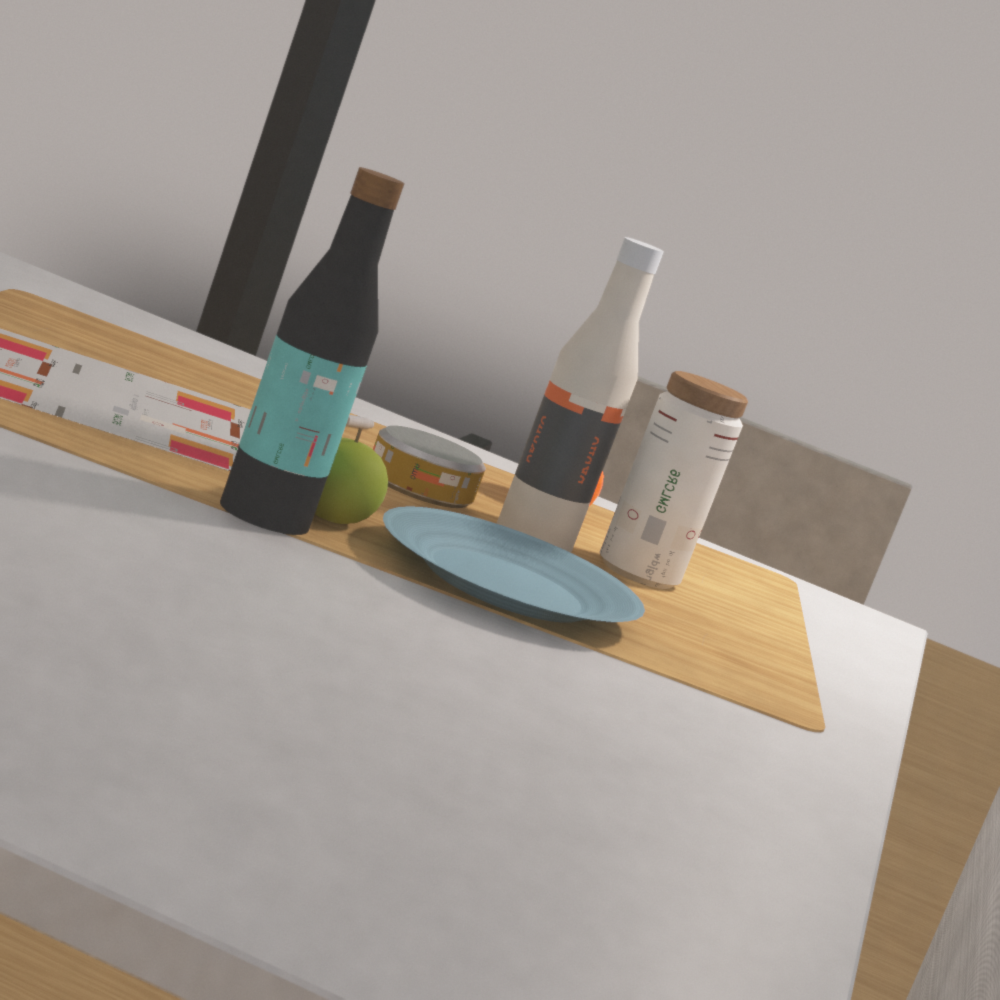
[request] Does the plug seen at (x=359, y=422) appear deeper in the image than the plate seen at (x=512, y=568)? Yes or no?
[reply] Yes.
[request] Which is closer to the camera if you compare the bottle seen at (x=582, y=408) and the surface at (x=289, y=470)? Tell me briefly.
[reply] the surface at (x=289, y=470)
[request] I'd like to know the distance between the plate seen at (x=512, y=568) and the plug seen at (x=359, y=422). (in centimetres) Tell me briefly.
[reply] It's about 32cm.
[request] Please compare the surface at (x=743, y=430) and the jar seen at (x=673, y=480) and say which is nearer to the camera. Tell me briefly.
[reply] Going with the jar seen at (x=673, y=480).
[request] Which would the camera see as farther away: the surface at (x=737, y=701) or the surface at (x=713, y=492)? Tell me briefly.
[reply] That would be the surface at (x=713, y=492).
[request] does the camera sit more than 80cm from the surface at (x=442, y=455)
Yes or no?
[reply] Yes.
